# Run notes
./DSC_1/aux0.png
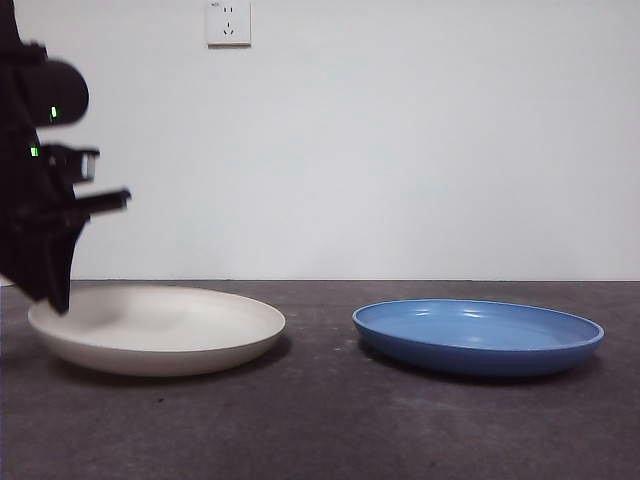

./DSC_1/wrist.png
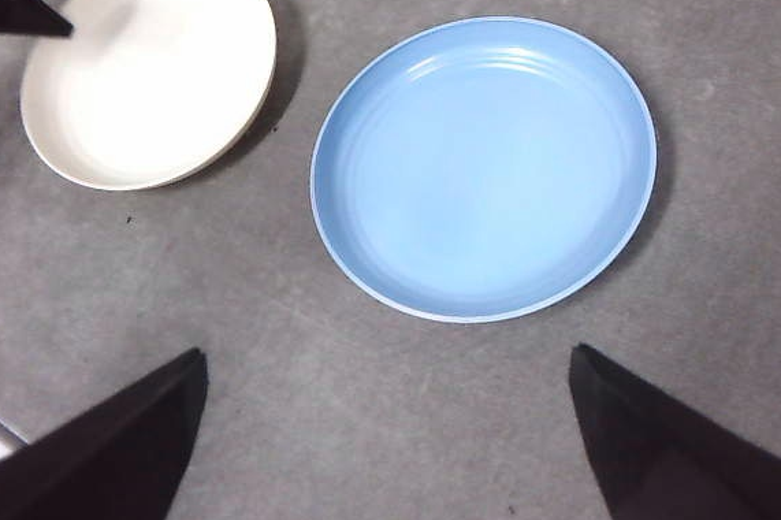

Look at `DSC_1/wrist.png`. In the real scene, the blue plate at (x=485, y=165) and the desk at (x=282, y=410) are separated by 18.9 centimetres, point to point.
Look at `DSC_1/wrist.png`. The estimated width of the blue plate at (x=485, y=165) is 19.9 centimetres.
